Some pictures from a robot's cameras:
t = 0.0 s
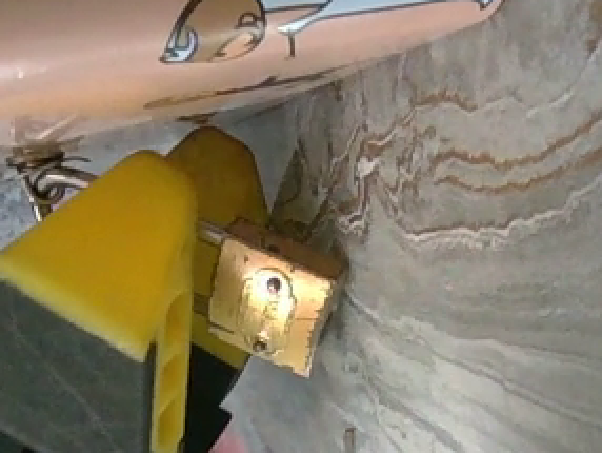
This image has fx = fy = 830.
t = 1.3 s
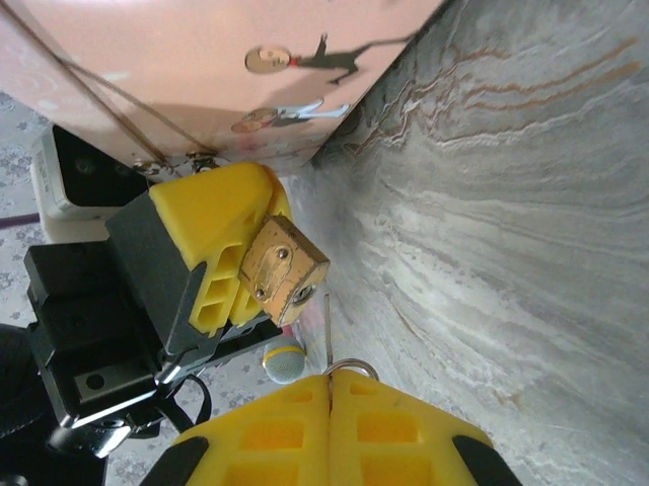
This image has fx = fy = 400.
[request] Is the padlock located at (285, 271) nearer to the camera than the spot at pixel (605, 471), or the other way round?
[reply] the spot at pixel (605, 471)
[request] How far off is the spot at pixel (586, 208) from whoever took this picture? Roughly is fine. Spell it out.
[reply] seven centimetres
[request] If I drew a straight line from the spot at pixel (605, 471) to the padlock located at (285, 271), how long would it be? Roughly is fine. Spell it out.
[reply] nine centimetres
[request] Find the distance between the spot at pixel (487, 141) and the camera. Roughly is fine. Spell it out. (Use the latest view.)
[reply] nine centimetres
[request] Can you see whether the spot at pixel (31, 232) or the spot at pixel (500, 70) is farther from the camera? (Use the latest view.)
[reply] the spot at pixel (31, 232)
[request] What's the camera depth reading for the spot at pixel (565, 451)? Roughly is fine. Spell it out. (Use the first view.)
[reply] ten centimetres
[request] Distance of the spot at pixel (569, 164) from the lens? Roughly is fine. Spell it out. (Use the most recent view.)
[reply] seven centimetres
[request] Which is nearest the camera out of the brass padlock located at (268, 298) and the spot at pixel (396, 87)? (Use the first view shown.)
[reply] the spot at pixel (396, 87)
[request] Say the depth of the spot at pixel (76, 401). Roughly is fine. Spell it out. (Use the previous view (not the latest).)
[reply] thirteen centimetres
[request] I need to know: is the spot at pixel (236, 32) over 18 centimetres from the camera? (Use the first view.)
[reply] no
